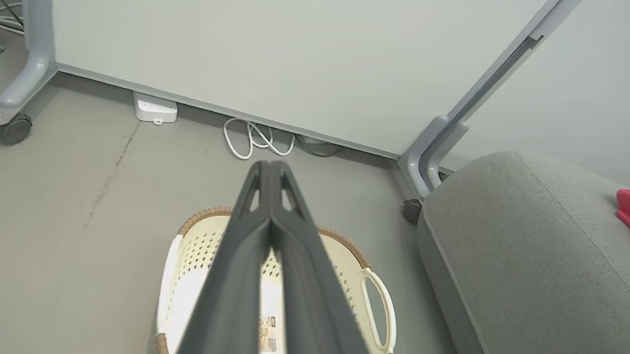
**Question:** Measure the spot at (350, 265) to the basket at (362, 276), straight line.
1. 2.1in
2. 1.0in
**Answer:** 2

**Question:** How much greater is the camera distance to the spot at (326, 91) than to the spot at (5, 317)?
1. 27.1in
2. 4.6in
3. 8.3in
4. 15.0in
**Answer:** 4

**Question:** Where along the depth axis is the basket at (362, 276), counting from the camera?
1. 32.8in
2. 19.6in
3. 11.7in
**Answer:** 2

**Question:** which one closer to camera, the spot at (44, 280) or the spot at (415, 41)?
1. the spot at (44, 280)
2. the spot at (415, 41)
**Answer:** 1

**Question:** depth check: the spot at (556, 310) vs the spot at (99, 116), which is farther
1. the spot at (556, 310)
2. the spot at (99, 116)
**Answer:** 2

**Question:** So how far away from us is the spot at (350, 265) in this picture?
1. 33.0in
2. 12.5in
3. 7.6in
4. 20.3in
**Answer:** 4

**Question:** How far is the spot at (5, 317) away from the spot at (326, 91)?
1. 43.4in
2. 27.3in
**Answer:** 2

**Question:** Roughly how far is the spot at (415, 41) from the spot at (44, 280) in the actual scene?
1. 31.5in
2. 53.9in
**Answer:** 1

